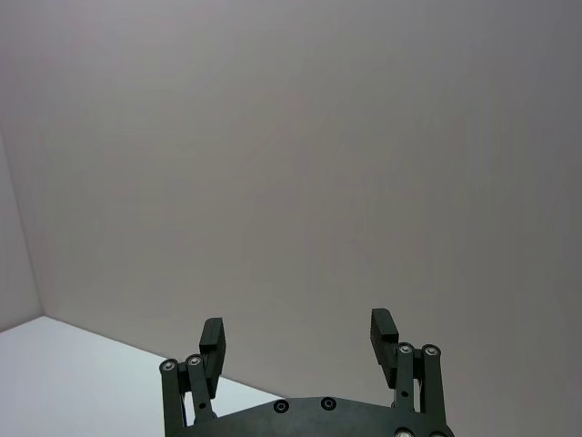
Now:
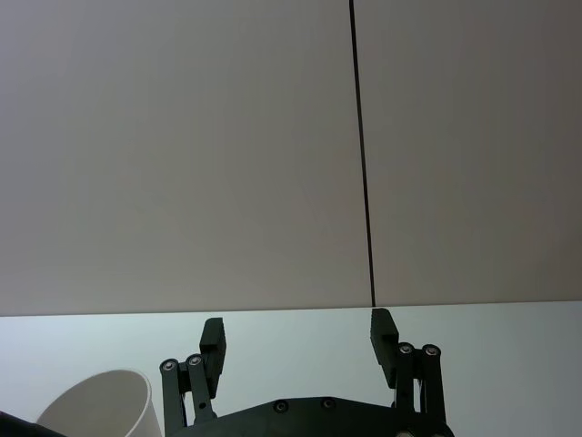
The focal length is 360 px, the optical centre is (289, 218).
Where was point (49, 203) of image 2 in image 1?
[221, 248]
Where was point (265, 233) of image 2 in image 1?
[482, 350]
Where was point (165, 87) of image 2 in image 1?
[391, 141]
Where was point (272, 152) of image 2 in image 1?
[526, 242]
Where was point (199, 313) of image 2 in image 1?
hidden
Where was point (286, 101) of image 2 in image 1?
[572, 176]
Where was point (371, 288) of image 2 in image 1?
out of view
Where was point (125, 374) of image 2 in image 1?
out of view
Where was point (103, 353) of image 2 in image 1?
out of view
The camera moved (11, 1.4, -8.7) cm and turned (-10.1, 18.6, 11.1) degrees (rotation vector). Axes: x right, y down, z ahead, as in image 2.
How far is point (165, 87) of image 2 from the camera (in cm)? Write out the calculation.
Match in image 1: (391, 141)
Lens distortion: small
Without the rotation = (391, 141) rotated by (10.1, -18.6, -11.1) degrees = (251, 67)
Shift in x = 251 - 165 = 86 px
Pixels from centre = 251 - 289 = -38 px
Depth = (focal length * move right - pixels from centre * move ahead) / shift = (360 * 11 - (-38) * (-8.7)) / 86 = (3960 - 330.6) / 86 = 3629.4 / 86 = 42.2 cm
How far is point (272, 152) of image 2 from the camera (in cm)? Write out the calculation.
Match in image 1: (526, 242)
Lens distortion: small
Without the rotation = (526, 242) rotated by (10.1, -18.6, -11.1) degrees = (381, 149)
Shift in x = 381 - 272 = 109 px
Pixels from centre = 381 - 289 = 92 px
Depth = (focal length * move right - pixels from centre * move ahead) / shift = (360 * 11 - 92 * (-8.7)) / 109 = (3960 - (-800.4)) / 109 = 4760.4 / 109 = 43.7 cm
